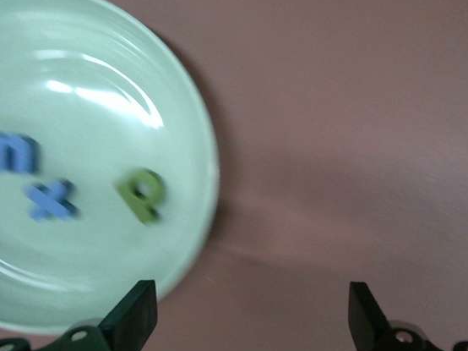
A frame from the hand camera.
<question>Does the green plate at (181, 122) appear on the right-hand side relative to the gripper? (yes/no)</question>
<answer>no</answer>
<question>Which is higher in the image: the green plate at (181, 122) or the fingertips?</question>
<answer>the green plate at (181, 122)</answer>
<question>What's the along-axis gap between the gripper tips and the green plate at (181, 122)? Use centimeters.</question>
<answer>4.0 centimeters</answer>
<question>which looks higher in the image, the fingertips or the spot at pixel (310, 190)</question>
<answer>the spot at pixel (310, 190)</answer>
